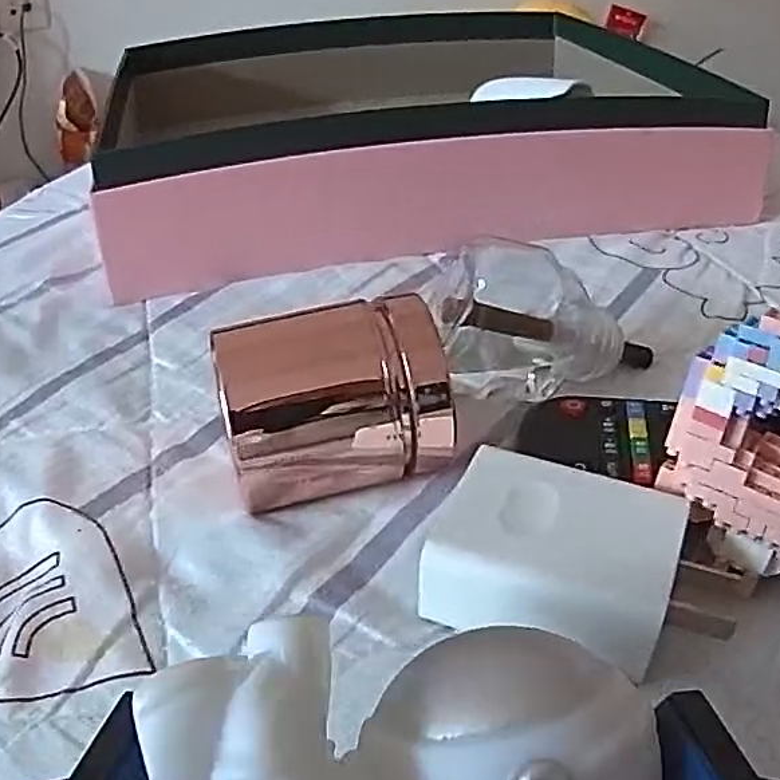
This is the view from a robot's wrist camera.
need width of the rose-gold cylinder at (339, 401)
5 centimeters.
Does the rose-gold cylinder at (339, 401) or the brick model at (777, 377) sit farther from the camera?
The rose-gold cylinder.
How far does the camera sit from the white block at (570, 552)?
16 centimeters.
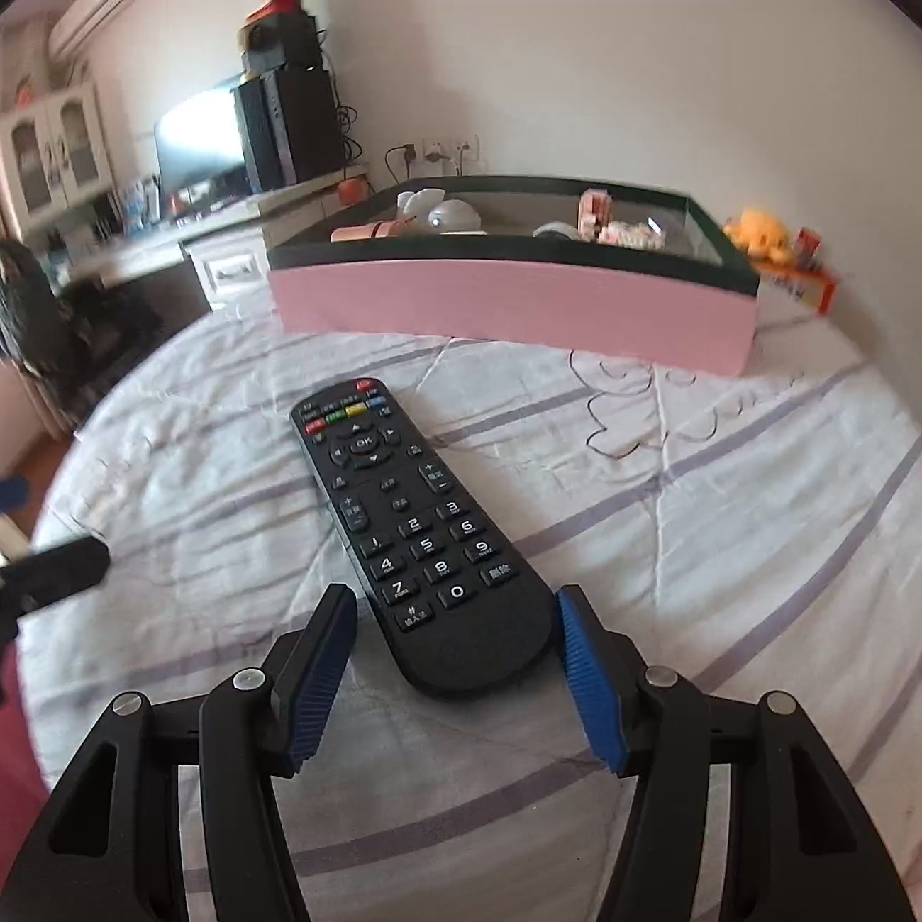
need width of the black remote at (465, 613)
4 centimeters.
How far does the camera sit from the black remote at (465, 613)?
11 centimeters.
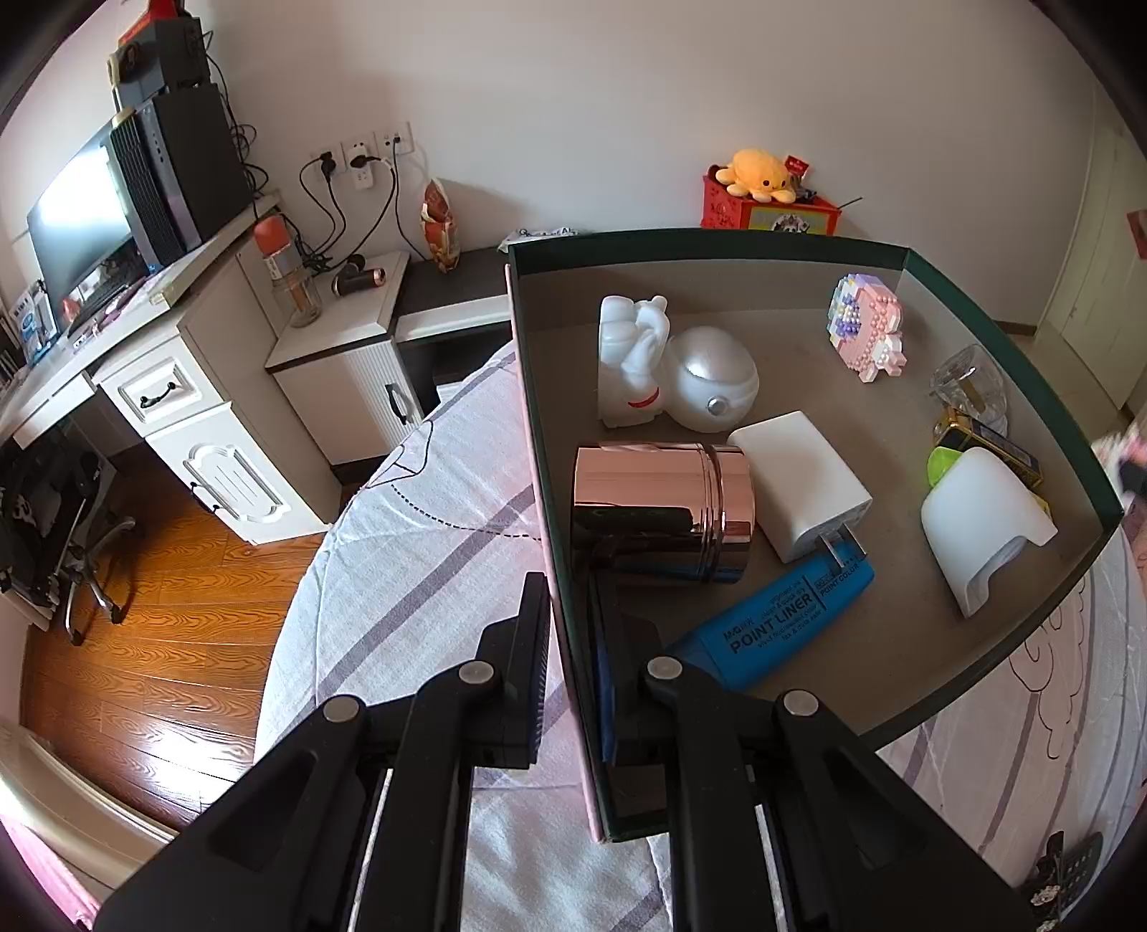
How far does the camera sit from the blue marker at (754, 635)?
12 centimeters.
